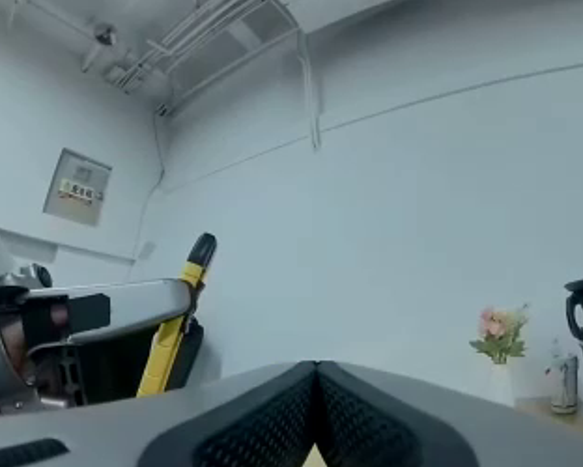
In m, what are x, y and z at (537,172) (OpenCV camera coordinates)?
(1.009, -0.250, 0.899)

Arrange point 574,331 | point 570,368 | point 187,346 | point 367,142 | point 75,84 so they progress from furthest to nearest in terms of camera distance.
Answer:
point 75,84
point 187,346
point 367,142
point 570,368
point 574,331

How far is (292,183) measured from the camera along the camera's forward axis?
1.641 meters

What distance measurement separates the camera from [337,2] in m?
1.404

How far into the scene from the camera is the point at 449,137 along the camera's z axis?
1159mm

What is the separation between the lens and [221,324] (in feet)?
5.611

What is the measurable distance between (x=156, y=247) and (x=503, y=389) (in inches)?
98.85

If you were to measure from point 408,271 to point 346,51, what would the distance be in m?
1.522

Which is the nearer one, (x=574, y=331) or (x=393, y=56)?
(x=574, y=331)

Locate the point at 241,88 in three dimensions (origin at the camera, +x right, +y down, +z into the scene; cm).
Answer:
(-42.8, -119.4, 218.1)

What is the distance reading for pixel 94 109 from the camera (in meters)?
2.172

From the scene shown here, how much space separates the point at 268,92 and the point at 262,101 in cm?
8.3

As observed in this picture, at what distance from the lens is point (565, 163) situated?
0.830 meters

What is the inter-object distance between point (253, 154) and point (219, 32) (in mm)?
1053

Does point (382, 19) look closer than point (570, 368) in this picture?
No

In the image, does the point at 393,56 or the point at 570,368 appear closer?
the point at 570,368

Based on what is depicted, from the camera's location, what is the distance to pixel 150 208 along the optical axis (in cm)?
248.4

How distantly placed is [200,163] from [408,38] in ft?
5.866

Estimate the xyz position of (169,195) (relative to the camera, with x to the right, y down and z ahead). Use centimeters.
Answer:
(-109.9, -33.7, 244.3)

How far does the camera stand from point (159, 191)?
2.546 metres

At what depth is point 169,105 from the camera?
2630 millimetres

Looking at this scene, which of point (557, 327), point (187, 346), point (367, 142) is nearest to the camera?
point (557, 327)

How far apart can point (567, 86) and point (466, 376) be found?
4.529 feet
